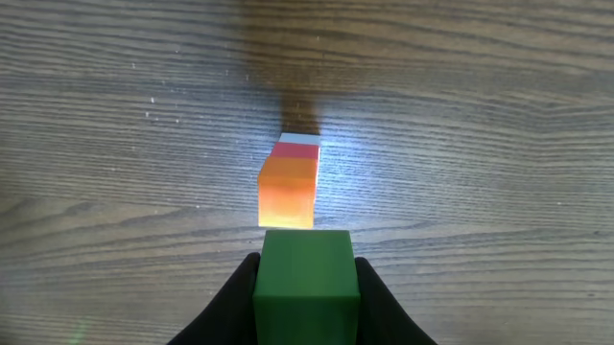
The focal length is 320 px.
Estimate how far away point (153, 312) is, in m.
0.28
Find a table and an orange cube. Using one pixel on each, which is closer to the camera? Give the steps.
Table: pixel (499, 115), depth ≈ 19.9 cm
Orange cube: pixel (289, 195), depth ≈ 14.2 cm
Depths: 14.2 < 19.9
Closer: orange cube
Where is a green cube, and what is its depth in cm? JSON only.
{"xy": [307, 279], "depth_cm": 8.0}
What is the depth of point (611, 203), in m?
0.22
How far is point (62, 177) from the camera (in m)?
0.23
